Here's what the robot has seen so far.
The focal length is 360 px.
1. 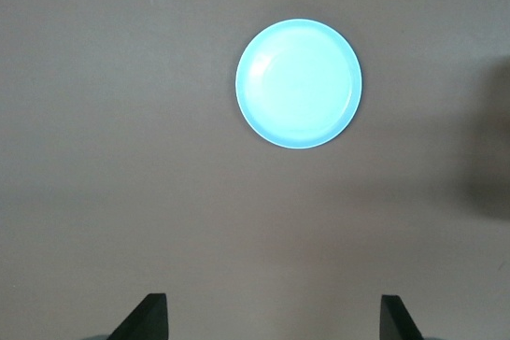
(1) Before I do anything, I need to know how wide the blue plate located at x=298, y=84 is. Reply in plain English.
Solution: The real width of the blue plate located at x=298, y=84 is roughly 188 mm.
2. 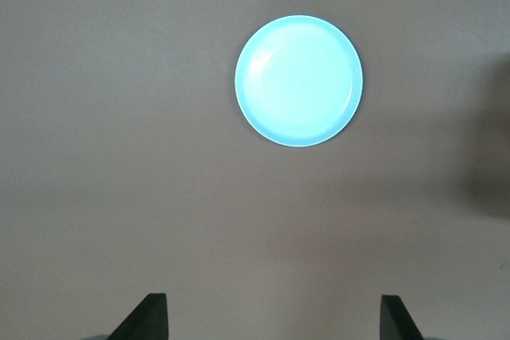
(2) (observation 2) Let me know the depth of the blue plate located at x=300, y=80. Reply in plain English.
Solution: The z-distance from the camera to the blue plate located at x=300, y=80 is 536 mm.
